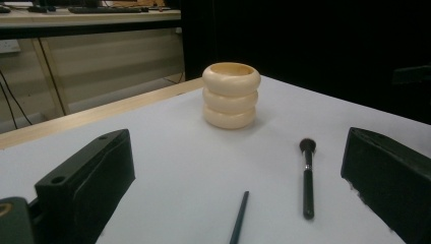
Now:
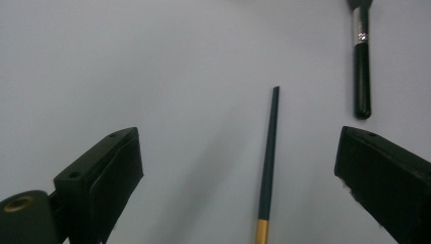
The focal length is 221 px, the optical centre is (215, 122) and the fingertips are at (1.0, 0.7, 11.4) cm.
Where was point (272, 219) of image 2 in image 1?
out of view
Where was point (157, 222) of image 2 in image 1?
out of view
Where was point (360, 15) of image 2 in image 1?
[305, 154]
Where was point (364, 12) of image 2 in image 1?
[308, 153]
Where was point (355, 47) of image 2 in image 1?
[303, 172]
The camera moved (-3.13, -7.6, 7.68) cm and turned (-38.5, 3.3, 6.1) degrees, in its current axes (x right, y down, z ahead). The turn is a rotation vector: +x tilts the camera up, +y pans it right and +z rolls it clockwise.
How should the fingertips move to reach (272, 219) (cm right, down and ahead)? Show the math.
In image 1: out of view, so can't triangulate
Depth ≈ 15.4 cm
Right of the camera = (x - centre x) · depth / focal length = (272 - 215) · 15.4 / 221 = 4.0 cm
Down from the camera = (y - centre y) · depth / focal length = (219 - 122) · 15.4 / 221 = 6.8 cm
Offset = (right, down, depth) - fingertips = (4.0, 6.8, 15.4) - (1.0, 0.7, 11.4) = (3.0, 6.1, 4.0) cm
Between the fingers? no
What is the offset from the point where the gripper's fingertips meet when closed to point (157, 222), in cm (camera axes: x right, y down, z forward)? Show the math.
In image 1: out of view, so can't triangulate
Depth ≈ 15.1 cm
Right of the camera = (x - centre x) · depth / focal length = (157 - 215) · 15.1 / 221 = -4.0 cm
Down from the camera = (y - centre y) · depth / focal length = (222 - 122) · 15.1 / 221 = 6.8 cm
Offset = (right, down, depth) - fingertips = (-4.0, 6.8, 15.1) - (1.0, 0.7, 11.4) = (-5.0, 6.1, 3.7) cm
Between the fingers? no
